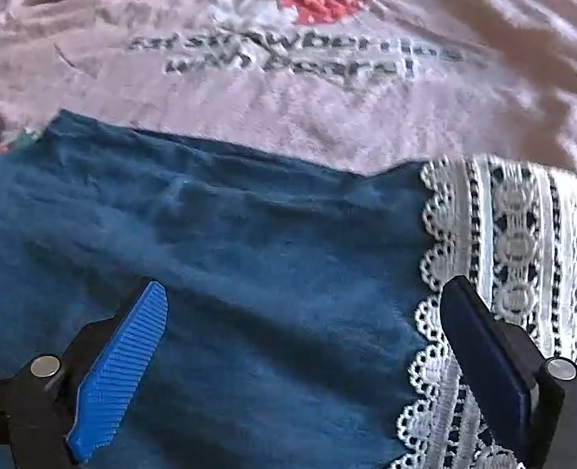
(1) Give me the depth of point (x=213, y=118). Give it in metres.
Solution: About 0.241 metres.
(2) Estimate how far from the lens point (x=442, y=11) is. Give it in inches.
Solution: About 11.2 inches.
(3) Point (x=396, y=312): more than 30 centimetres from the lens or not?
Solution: No.
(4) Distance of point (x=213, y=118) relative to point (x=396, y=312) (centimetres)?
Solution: About 16.2 centimetres.
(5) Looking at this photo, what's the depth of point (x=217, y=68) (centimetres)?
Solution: About 26.9 centimetres.
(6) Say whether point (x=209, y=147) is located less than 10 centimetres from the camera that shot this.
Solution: No.
